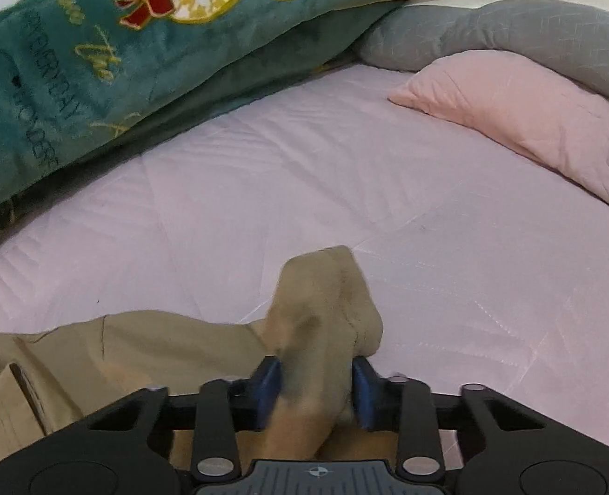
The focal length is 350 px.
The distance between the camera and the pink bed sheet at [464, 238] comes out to 24 centimetres.
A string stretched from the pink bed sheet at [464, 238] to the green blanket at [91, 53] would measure 40 centimetres.
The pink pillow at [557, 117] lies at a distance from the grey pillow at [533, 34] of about 16 centimetres.
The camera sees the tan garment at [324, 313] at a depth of 15 centimetres.
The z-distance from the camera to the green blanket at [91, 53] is 27 centimetres.
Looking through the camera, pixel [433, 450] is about 6 centimetres away.
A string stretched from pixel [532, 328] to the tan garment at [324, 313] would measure 13 centimetres.
